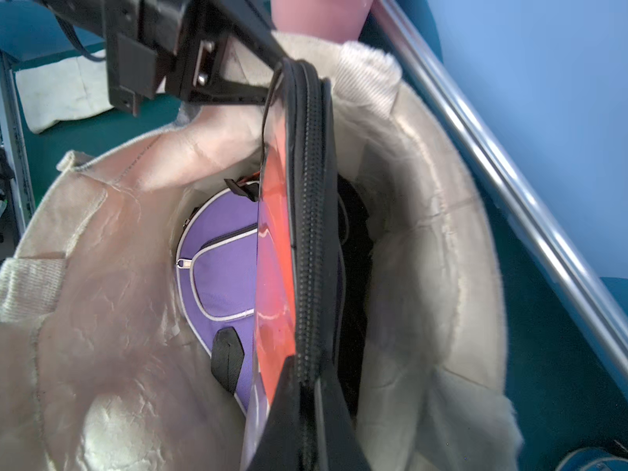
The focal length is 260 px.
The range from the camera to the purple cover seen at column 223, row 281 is 34.4 cm.
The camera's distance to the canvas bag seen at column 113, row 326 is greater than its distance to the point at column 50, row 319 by 5.8 cm.
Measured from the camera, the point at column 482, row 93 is 47.4 cm away.
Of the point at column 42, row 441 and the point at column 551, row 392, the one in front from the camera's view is the point at column 42, row 441.
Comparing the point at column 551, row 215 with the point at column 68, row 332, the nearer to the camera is the point at column 68, row 332.
